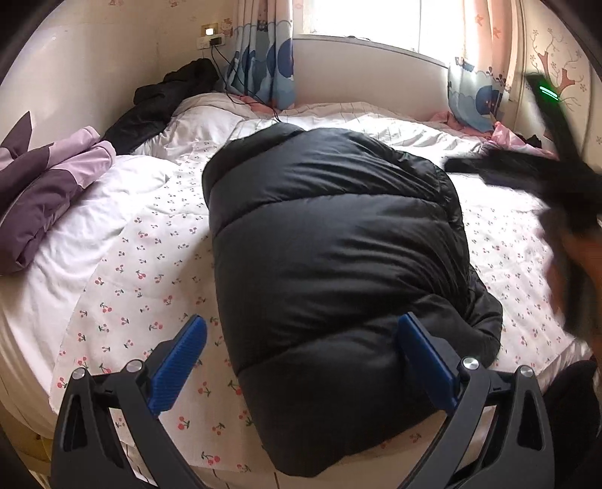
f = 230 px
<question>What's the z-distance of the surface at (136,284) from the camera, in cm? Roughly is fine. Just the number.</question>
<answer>25</answer>
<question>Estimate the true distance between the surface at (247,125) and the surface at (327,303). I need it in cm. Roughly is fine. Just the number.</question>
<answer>83</answer>
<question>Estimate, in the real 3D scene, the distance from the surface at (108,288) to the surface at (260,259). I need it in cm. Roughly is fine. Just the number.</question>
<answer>25</answer>
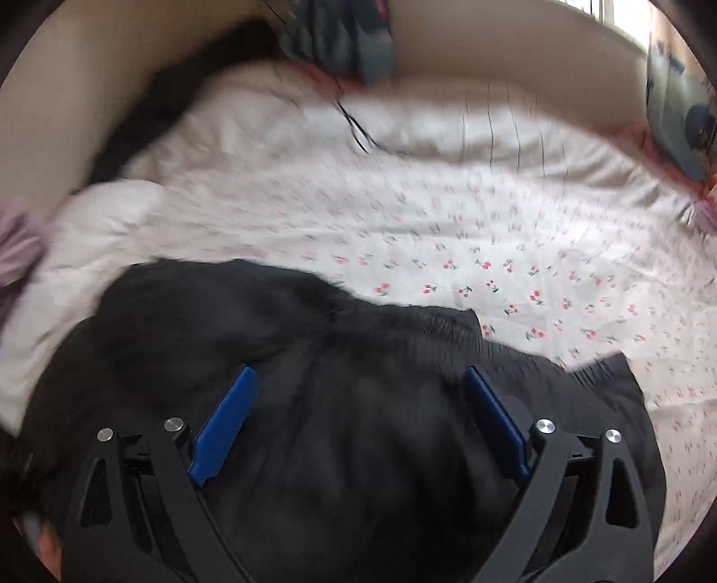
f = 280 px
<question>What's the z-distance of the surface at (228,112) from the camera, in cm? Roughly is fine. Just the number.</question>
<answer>49</answer>
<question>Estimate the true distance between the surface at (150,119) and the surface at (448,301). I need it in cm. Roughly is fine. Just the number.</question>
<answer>71</answer>
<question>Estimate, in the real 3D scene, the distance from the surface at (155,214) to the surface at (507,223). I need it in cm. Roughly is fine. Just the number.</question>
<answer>55</answer>
